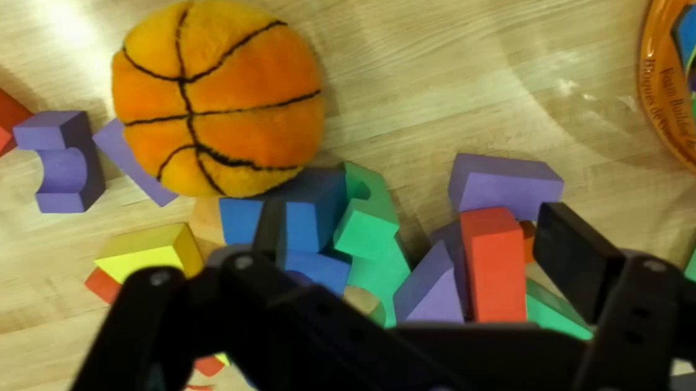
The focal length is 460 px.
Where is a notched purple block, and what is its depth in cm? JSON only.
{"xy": [69, 167], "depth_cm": 36.6}
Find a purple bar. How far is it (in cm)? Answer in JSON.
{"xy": [505, 189], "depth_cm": 35.6}
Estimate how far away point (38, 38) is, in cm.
34.7
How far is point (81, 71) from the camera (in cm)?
35.7
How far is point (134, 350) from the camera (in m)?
0.084
